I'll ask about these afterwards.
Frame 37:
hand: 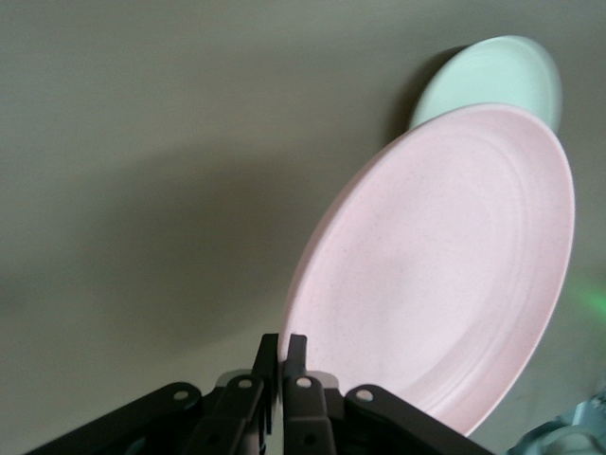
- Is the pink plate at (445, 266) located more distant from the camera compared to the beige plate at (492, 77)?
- no
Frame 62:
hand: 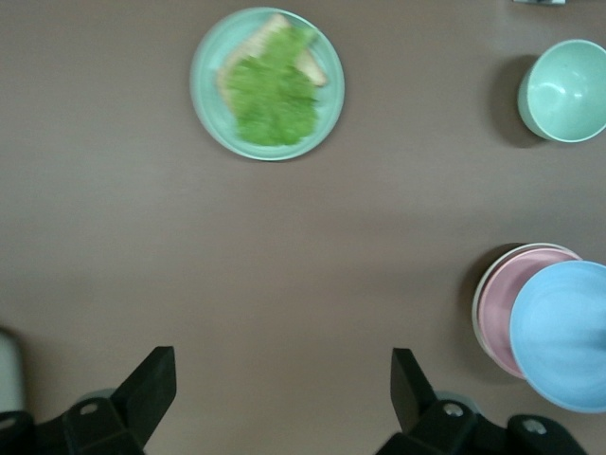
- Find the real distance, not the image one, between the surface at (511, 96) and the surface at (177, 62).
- It comes to 483 mm.
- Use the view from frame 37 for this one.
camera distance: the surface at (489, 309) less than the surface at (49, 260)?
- yes
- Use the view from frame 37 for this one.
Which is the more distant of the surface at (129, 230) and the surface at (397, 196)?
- The surface at (129, 230).
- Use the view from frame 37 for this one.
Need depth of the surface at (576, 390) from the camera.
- 763 mm or so.
